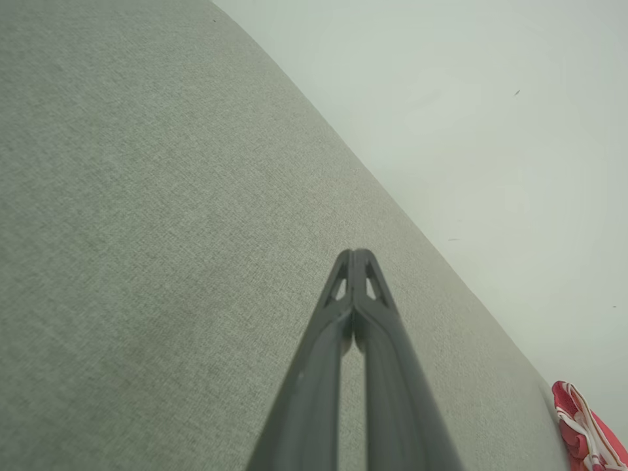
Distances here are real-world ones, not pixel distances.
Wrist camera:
Operator: How far is the spot at x=590, y=102 away from the spot at x=54, y=93?
Robot: 63.5 cm
Operator: Depth to the garment at x=585, y=432, please.
Robot: 41.9 cm
Operator: Is the spot at x=54, y=93 more in the foreground than the spot at x=279, y=45? True or false?
Robot: true
Operator: When you look at this picture and think about how far things are from the camera, which would you say is nearer, the spot at x=305, y=102 or the spot at x=486, y=156?
Robot: the spot at x=305, y=102
Operator: Is the spot at x=595, y=454 more distant from the camera than 80 cm? True or false?
Robot: false
Operator: distance from camera to the spot at x=590, y=102?
Robot: 43.7 cm
Operator: Camera distance of the spot at x=545, y=292?
Robot: 64.0 cm
